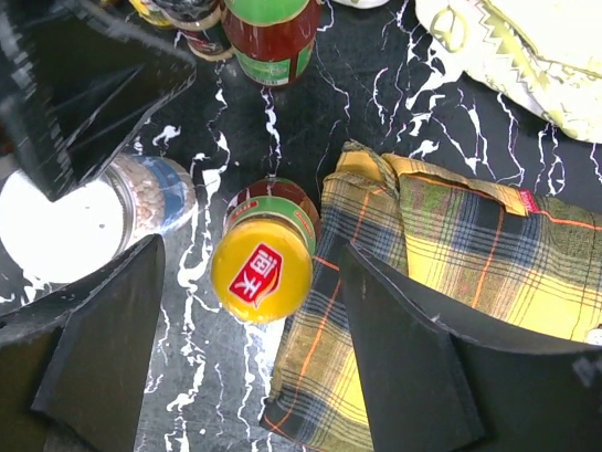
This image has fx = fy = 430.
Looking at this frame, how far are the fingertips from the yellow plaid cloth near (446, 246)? 17.2 cm
